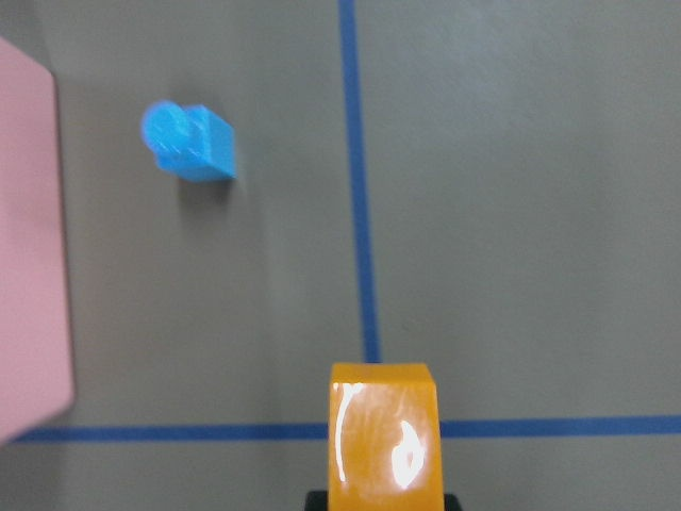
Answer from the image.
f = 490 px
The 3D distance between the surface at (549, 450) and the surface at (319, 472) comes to 13.0 centimeters.
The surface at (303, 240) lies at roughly 29.7 centimeters from the camera.
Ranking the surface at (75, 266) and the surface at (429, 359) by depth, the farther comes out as the surface at (75, 266).
